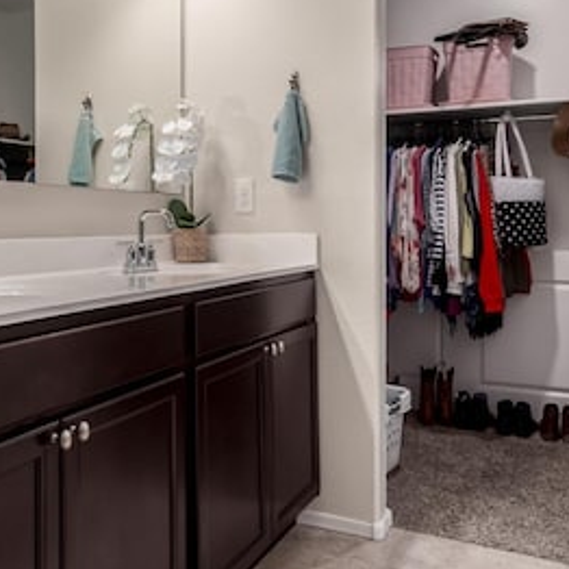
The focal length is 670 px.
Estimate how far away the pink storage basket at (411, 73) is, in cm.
321.7
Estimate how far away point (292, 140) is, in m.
2.232
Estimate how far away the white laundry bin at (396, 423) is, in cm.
271.3
